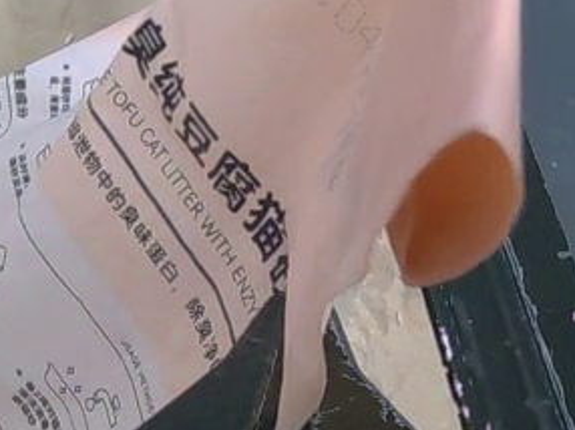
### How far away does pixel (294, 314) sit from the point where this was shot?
It's roughly 4.9 in from the lens.

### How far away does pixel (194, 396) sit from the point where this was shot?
It's roughly 3.9 in from the lens.

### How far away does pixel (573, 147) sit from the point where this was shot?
It's roughly 20.5 in from the lens.

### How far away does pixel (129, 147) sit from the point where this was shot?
It's roughly 7.2 in from the lens.

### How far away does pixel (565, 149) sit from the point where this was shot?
It's roughly 20.4 in from the lens.

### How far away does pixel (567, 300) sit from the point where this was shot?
It's roughly 17.8 in from the lens.

